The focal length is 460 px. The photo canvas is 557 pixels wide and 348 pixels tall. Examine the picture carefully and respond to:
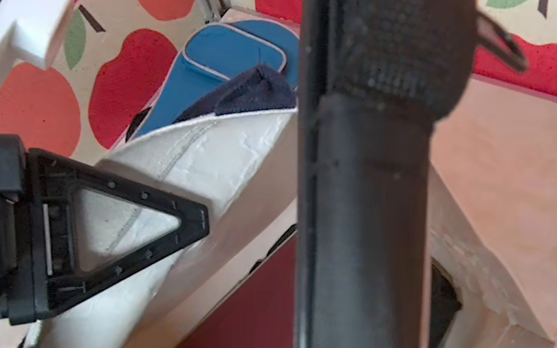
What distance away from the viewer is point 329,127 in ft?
0.20

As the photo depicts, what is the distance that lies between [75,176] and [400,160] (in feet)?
0.57

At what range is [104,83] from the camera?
70.2cm

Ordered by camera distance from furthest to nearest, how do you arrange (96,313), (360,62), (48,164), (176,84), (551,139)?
(176,84), (551,139), (96,313), (48,164), (360,62)

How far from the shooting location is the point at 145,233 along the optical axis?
22.5 cm

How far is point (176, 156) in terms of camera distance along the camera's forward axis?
0.23 meters

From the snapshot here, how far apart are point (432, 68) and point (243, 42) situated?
658 mm

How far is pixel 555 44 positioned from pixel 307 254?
61.0 cm

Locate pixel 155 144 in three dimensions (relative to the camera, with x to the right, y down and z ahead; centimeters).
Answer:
(-5.4, -1.1, 22.2)

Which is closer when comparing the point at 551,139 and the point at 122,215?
the point at 122,215

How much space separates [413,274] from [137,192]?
0.565 ft

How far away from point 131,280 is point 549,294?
39.6 cm

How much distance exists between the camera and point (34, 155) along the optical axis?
0.651ft

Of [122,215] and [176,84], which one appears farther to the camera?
[176,84]

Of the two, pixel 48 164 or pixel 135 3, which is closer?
pixel 48 164

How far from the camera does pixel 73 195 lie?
0.21 m

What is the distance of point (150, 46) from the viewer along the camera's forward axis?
75.4 cm

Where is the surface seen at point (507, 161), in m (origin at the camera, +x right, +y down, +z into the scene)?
(0.274, -0.014, 0.521)

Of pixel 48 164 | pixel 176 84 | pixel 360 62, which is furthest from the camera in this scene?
pixel 176 84

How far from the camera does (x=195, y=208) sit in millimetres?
223

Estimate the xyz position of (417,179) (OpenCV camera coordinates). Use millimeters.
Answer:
(19, 1, 62)

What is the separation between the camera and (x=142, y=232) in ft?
0.73
